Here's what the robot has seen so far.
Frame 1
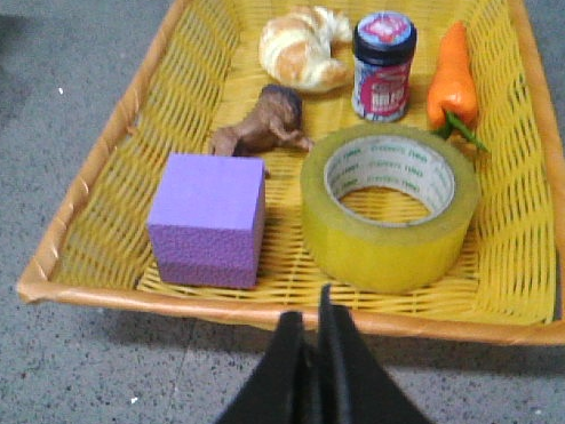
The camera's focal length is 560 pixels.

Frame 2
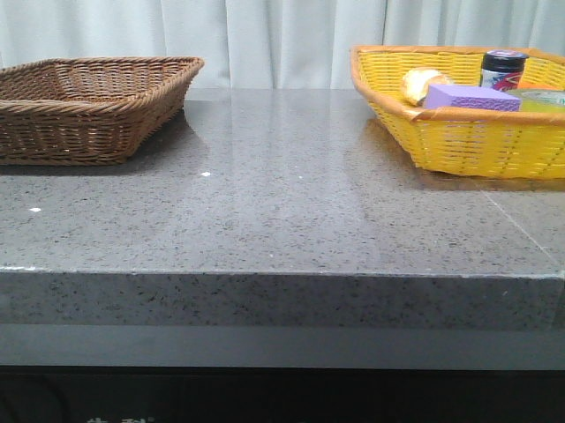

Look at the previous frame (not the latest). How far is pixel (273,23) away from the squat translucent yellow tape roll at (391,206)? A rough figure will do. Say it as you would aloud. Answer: twenty centimetres
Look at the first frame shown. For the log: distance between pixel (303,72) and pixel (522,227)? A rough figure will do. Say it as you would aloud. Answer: twenty-two centimetres
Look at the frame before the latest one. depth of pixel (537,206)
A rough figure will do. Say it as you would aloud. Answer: thirty-three centimetres
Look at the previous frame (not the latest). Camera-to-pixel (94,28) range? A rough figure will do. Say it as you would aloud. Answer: sixty-one centimetres
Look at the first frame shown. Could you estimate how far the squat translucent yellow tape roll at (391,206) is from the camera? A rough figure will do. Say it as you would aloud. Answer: forty centimetres
